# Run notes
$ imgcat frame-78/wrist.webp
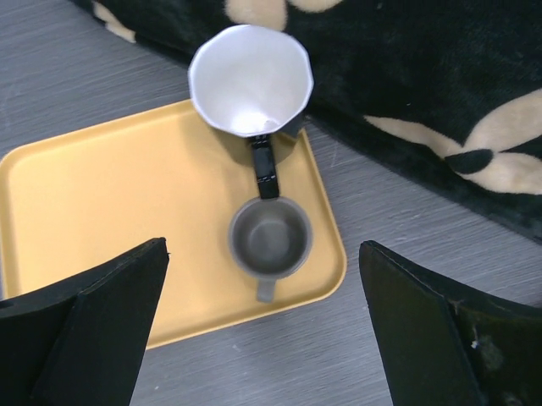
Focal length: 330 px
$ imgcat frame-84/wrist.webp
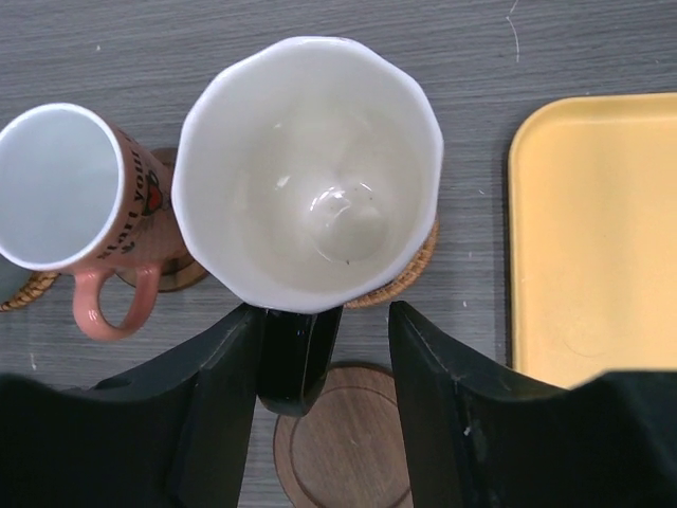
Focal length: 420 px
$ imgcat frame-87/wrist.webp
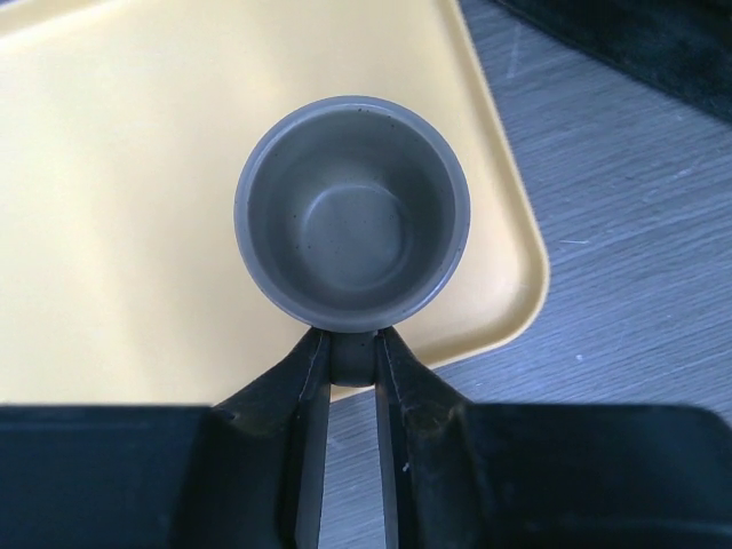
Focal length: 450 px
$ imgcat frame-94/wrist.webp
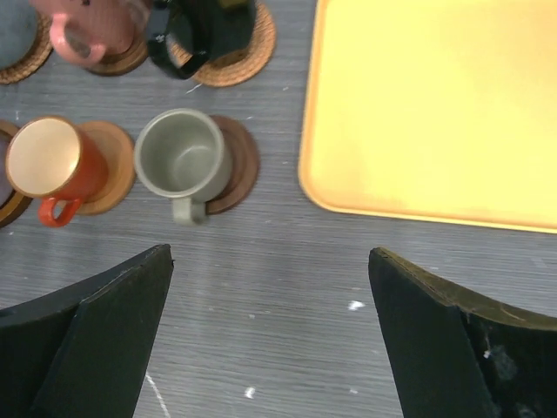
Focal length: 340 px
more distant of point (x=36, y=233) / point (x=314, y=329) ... point (x=36, y=233)
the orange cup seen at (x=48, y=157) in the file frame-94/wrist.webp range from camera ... 26 centimeters
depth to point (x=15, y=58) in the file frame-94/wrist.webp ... 32 centimeters
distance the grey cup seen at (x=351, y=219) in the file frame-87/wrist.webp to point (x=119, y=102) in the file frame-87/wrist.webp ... 14 centimeters
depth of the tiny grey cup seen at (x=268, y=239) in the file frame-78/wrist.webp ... 30 centimeters
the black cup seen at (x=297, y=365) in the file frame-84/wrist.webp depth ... 13 centimeters
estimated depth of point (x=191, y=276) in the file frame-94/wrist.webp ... 29 centimeters
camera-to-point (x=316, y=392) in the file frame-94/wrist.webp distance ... 26 centimeters
